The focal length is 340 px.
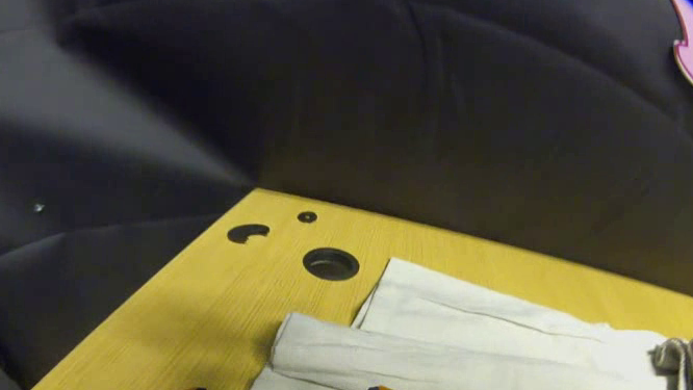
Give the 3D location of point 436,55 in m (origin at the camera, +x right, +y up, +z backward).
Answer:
(0.084, 0.144, -0.270)

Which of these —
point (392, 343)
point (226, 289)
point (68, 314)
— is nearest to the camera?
point (392, 343)

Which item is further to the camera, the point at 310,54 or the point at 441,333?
the point at 310,54

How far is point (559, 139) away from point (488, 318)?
213mm

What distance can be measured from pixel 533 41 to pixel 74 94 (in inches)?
19.20

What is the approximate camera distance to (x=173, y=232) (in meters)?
0.405

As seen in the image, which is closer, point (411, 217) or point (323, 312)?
point (323, 312)

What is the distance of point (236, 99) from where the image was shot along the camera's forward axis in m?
0.335

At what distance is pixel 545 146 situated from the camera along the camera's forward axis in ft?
0.991

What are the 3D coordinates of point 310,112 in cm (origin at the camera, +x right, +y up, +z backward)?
(-3.5, 9.8, -33.8)

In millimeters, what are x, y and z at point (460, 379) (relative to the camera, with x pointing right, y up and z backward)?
(83, -135, -184)

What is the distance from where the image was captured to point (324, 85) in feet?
1.028

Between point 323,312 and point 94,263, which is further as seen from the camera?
point 94,263

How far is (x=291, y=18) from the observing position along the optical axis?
0.264 m

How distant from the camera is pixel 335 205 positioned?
0.429 metres

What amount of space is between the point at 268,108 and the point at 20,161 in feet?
1.081

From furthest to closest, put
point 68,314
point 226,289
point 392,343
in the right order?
point 68,314 → point 226,289 → point 392,343

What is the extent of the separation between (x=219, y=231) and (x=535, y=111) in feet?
1.171

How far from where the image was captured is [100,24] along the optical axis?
25.5 cm

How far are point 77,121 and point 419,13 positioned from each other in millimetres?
393

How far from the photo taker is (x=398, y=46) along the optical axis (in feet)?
0.891

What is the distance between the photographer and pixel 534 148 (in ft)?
1.012

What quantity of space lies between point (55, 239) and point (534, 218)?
0.625 metres
